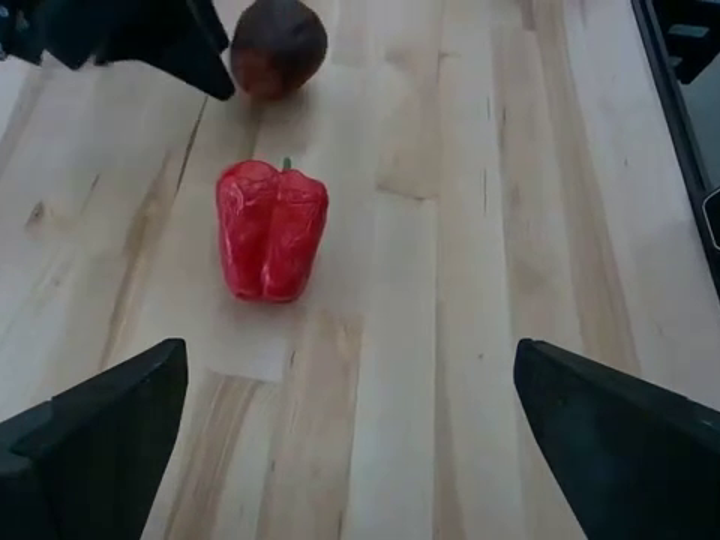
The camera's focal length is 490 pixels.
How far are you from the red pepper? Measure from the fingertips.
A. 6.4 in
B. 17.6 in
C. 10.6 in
A
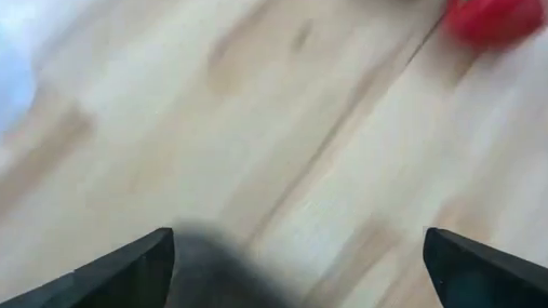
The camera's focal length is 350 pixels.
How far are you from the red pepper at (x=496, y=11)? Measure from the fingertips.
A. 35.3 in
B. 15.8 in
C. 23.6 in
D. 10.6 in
D
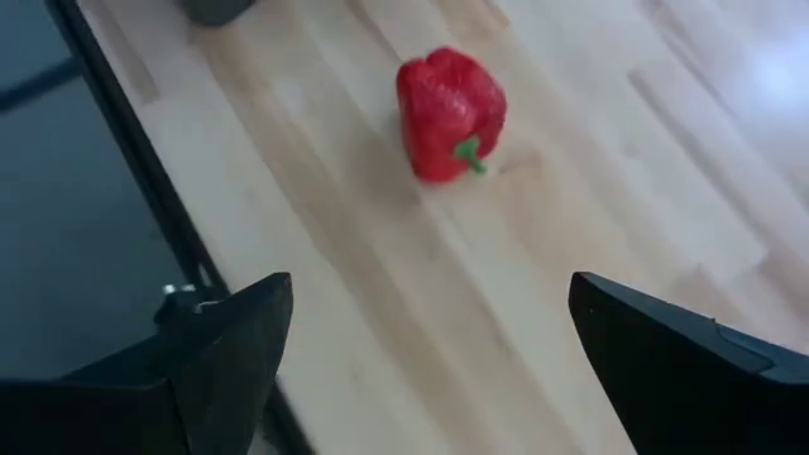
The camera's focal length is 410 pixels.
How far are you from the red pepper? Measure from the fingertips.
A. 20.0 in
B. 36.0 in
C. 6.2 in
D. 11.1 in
C
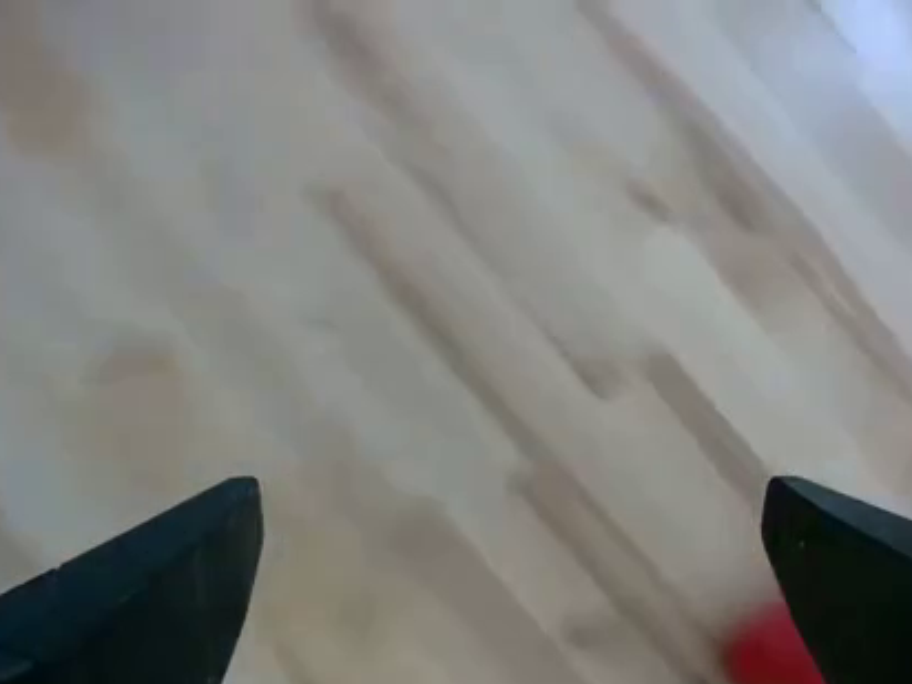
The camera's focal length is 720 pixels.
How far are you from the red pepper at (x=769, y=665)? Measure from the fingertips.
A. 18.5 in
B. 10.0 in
B
